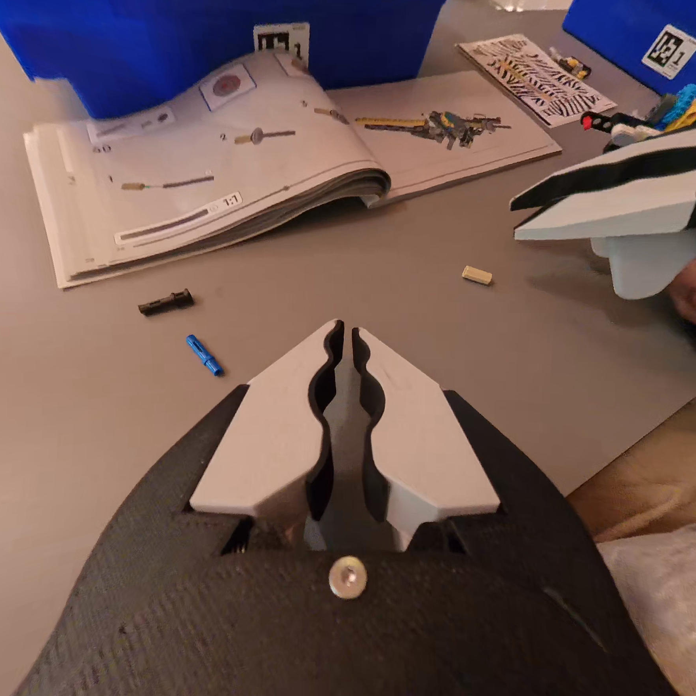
[request] how far away is the open booklet at (204, 165) from the white tag at (281, 42)
Use a full sentence.
[reply] The actual distance between the white tag at (281, 42) and the open booklet at (204, 165) is close to 4.5 in.
[request] Figure out whether the white tag at (281, 42) or the blue pin at (204, 355) is nearer the camera. Use a full sentence.
[reply] Between the blue pin at (204, 355) and the white tag at (281, 42), the lens is nearest to the blue pin.
[request] Estimate how far from the lens the open booklet at (204, 165) is. Use a full sentence.
[reply] The estimated depth of the open booklet at (204, 165) from the camera is 7.8 in.
[request] Work out how far pixel (552, 235) is from the camera's viewpoint. Tell me briefly.
[reply] Pixel (552, 235) is at a depth of 6.2 in.
[request] Guess how far pixel (650, 282) is from the lens. Tell me briefly.
[reply] Pixel (650, 282) sits 6.3 in from the camera.
[request] At what distance from the camera does pixel (88, 108) appear? Tell me briefly.
[reply] The image puts pixel (88, 108) at a depth of 8.4 in.
[request] Is pixel (306, 402) more in the foreground than pixel (212, 176)? (yes/no)
[reply] yes
[request] distance from pixel (118, 10) to the blue pin at (204, 355)? Use a full sentence.
[reply] The blue pin at (204, 355) lies at a distance from pixel (118, 10) of about 7.7 in.
